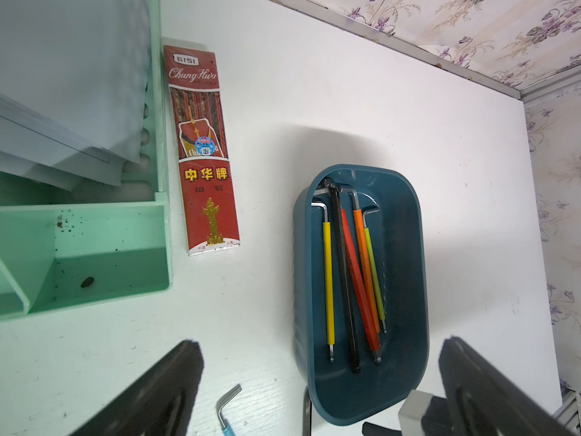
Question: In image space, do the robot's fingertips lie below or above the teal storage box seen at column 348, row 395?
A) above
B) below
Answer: A)

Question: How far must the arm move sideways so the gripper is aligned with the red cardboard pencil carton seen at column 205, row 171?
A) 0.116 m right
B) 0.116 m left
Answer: B)

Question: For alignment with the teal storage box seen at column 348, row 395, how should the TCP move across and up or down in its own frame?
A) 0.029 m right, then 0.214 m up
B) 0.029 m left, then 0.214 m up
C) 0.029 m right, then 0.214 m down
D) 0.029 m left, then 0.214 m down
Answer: C)

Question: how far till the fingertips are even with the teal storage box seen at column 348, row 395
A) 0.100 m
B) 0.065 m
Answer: A)

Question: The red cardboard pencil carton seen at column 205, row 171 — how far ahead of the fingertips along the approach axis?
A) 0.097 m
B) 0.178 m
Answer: B)

